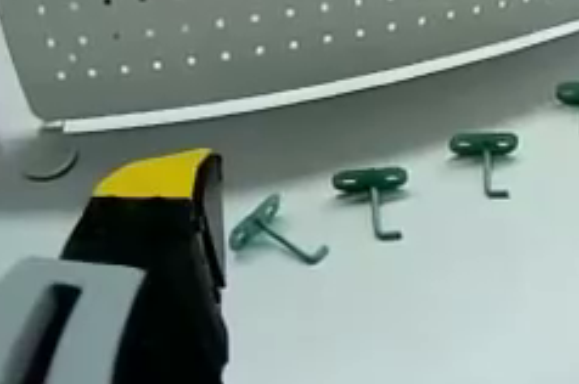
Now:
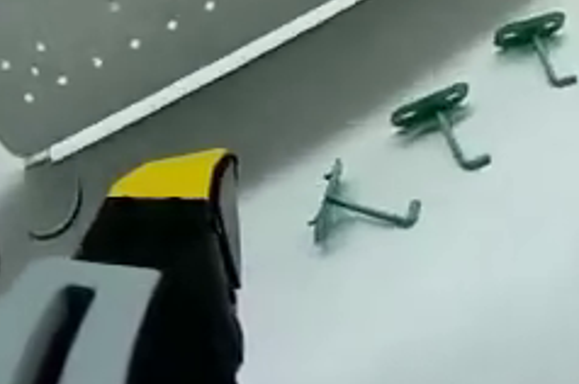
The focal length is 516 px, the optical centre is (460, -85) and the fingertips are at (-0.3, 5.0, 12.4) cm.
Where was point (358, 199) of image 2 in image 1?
[284, 232]
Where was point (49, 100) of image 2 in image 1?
[77, 84]
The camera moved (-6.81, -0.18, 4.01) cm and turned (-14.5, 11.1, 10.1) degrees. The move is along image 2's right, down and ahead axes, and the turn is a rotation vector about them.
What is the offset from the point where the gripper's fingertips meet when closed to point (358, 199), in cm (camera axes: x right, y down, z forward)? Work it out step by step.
In image 1: (284, 232)
Lens distortion: too large to triangulate
Depth by eye ~ 21.6 cm
Right of the camera ~ -4.8 cm
Down from the camera ~ 13.6 cm
From the fingertips = (right, down, depth) - fingertips = (-4.8, 13.6, 21.6) - (-0.3, 5.0, 12.4) = (-4.5, 8.6, 9.2) cm
Would the fingertips close on that exact spot? no
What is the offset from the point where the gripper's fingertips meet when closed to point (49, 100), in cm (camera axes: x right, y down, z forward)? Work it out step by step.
In image 1: (77, 84)
Lens distortion: too large to triangulate
Depth by eye ~ 20.8 cm
Right of the camera ~ -23.2 cm
Down from the camera ~ 10.5 cm
From the fingertips = (right, down, depth) - fingertips = (-23.2, 10.5, 20.8) - (-0.3, 5.0, 12.4) = (-22.9, 5.5, 8.4) cm
Would the fingertips close on that exact spot? no
